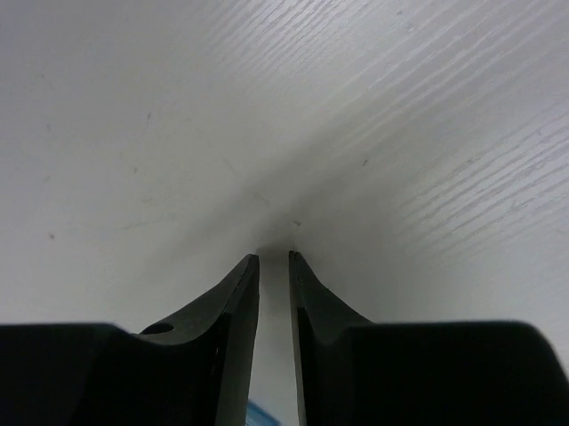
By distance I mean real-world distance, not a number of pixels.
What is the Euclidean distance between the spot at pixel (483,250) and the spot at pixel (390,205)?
around 1.6 in
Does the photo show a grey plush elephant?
no
